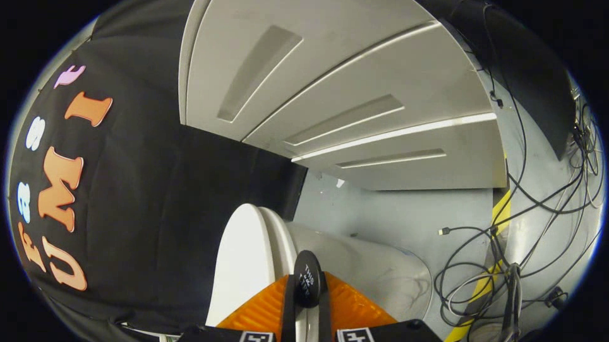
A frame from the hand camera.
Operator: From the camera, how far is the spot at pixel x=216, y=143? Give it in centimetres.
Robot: 85.5 cm
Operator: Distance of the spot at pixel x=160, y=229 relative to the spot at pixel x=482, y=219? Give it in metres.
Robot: 1.123 m
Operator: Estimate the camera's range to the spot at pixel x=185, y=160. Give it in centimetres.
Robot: 78.2 cm
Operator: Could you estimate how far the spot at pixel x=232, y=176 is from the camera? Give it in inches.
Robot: 36.3 in
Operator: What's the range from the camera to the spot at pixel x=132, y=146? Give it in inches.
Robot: 24.8 in
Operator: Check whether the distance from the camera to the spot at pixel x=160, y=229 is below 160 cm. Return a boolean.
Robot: true
